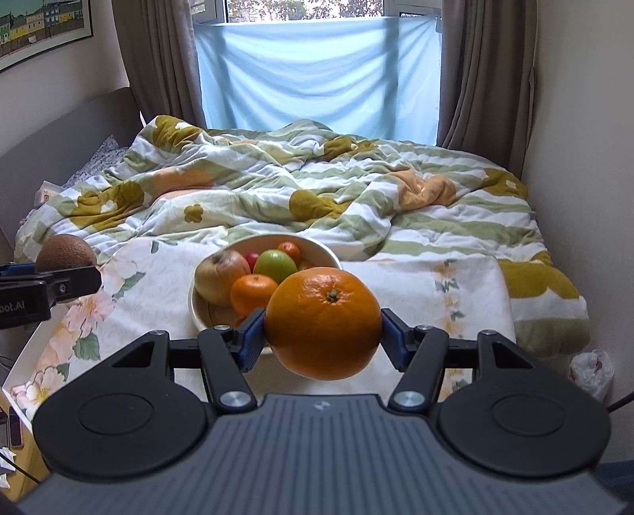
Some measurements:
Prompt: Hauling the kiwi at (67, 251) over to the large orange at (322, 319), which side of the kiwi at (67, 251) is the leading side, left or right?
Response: right

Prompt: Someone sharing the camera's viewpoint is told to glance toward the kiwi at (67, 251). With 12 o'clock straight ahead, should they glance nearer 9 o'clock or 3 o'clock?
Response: 9 o'clock

